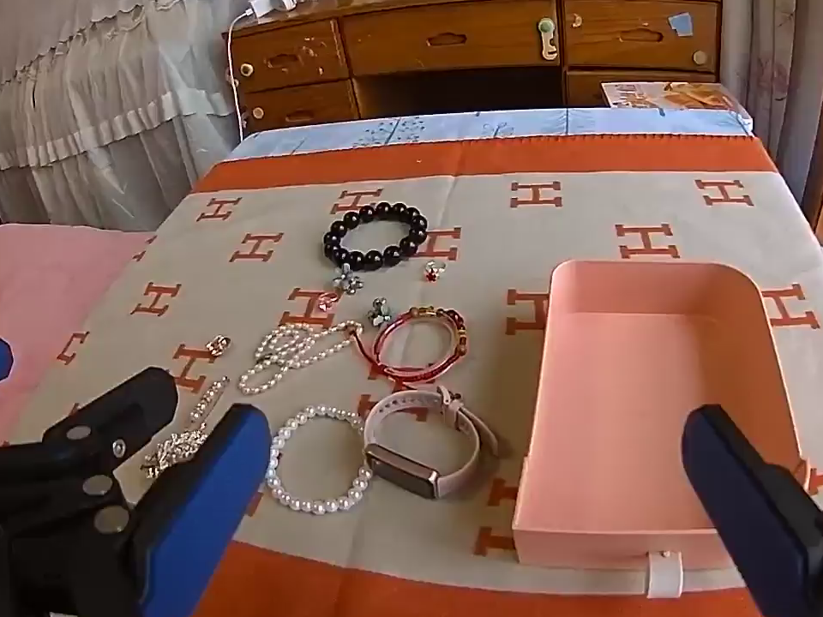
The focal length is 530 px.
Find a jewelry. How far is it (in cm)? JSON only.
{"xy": [333, 243], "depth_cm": 43.9}
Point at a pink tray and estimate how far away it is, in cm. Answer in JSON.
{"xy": [643, 344], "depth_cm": 31.7}
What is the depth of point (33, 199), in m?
1.499
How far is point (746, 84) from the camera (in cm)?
97.1
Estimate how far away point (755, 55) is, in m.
0.923
